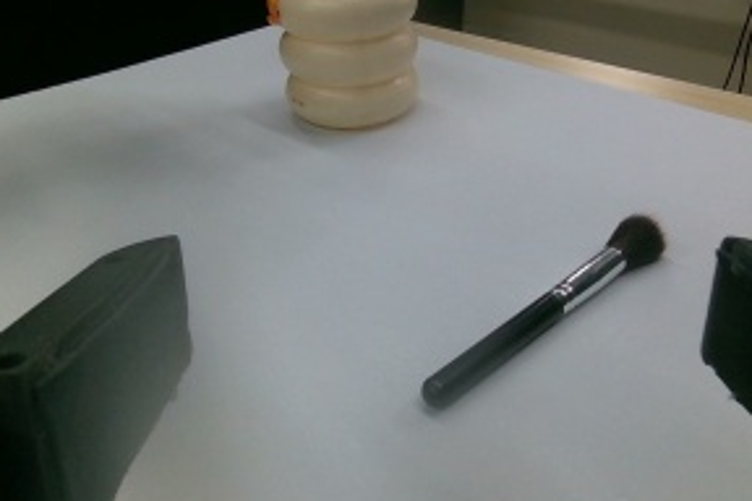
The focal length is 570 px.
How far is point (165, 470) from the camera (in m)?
0.198
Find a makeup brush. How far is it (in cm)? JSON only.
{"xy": [633, 249], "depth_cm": 26.8}
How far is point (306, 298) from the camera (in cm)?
26.8
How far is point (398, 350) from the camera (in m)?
0.238
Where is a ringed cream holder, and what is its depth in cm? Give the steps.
Pixel: (348, 37)
Edge pixels: (280, 45), (416, 45)
Size in the image = 416 - 280 = 136 px
Physical size ≈ 9.6 cm
Distance = focal length · physical size / size in the image = 570 · 9.6 / 136 = 40.2 cm
